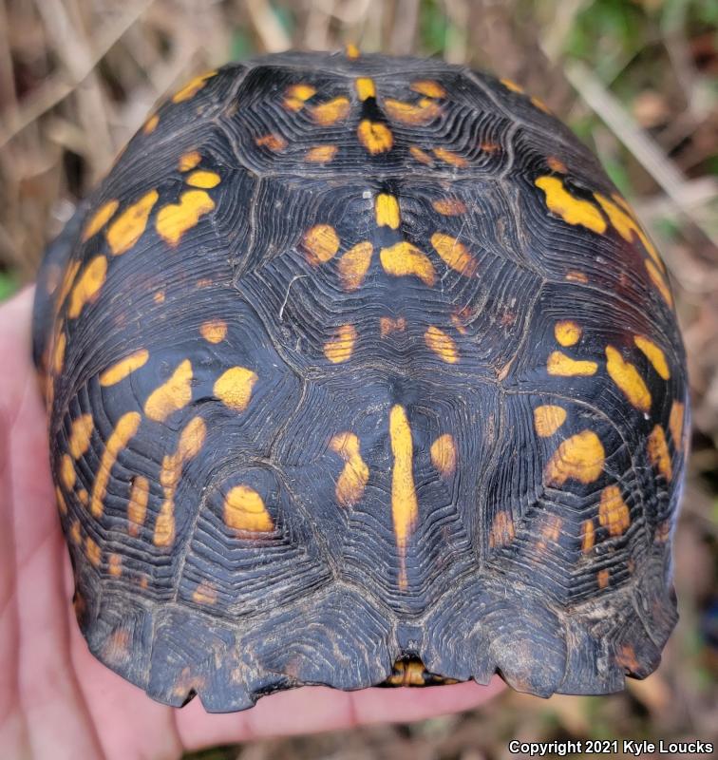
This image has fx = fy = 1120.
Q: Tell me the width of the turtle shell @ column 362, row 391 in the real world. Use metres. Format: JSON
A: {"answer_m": 0.116}
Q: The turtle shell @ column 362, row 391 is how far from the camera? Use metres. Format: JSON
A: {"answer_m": 0.178}
